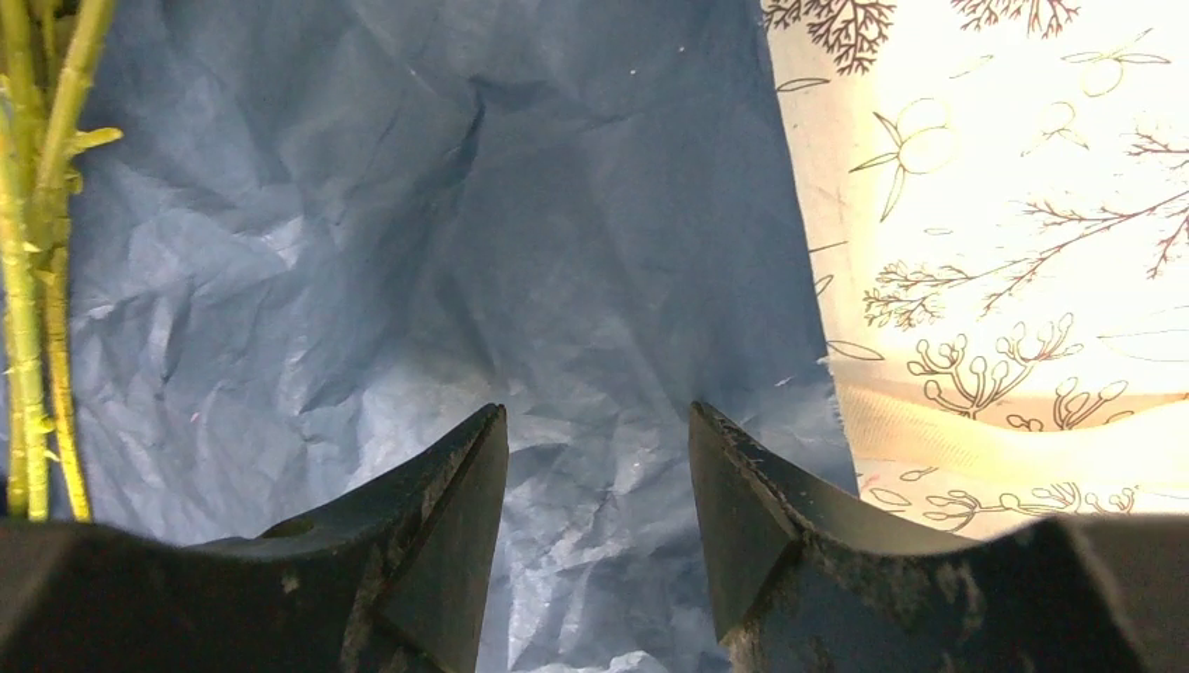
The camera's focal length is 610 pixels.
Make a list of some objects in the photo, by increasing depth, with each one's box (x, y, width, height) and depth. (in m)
cream ribbon: [836, 379, 353, 109], 0.144 m
green plant stem: [32, 0, 84, 520], 0.146 m
green plant stem: [0, 115, 50, 405], 0.181 m
green plant stem: [3, 306, 26, 213], 0.208 m

